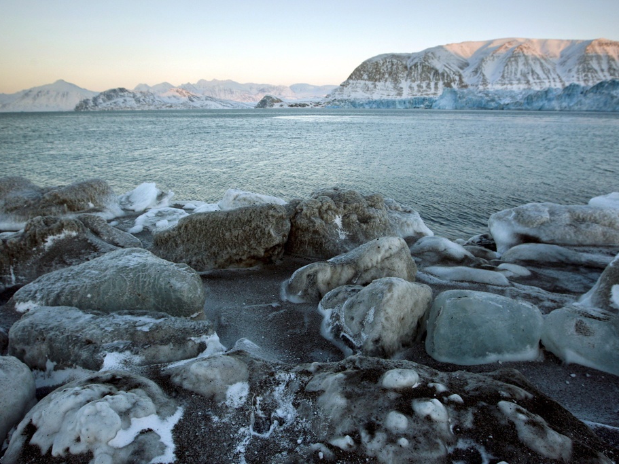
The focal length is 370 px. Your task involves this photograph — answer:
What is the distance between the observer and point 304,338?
14.4ft

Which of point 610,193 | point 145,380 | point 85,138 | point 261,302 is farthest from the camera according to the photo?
point 85,138

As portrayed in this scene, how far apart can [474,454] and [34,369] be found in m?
3.50

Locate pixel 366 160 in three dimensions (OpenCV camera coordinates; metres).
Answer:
(3.17, -3.95, 20.71)

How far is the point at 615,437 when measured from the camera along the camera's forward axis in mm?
2750

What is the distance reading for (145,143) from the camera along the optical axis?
2906 centimetres

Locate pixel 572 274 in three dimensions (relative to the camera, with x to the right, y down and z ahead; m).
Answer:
(4.83, 0.79, 6.88)

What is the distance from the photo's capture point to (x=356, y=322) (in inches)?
163

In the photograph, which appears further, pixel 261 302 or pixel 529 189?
pixel 529 189

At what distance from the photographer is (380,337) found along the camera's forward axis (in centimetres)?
389

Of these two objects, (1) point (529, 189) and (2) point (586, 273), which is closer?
(2) point (586, 273)

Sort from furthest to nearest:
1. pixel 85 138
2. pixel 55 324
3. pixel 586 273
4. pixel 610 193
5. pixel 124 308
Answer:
pixel 85 138 → pixel 610 193 → pixel 586 273 → pixel 124 308 → pixel 55 324

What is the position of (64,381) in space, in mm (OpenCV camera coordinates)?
(-2047, 1251, 3124)

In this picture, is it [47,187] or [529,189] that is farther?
[529,189]

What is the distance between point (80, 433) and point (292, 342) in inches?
98.5

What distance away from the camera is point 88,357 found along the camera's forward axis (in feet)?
10.5

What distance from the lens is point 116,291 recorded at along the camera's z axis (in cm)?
442

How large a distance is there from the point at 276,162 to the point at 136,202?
10148mm

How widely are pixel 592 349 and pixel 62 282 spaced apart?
19.5ft

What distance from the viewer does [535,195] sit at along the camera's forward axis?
517 inches

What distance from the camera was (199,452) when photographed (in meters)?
2.19

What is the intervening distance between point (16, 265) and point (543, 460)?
274 inches

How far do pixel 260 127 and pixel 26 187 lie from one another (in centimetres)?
4143
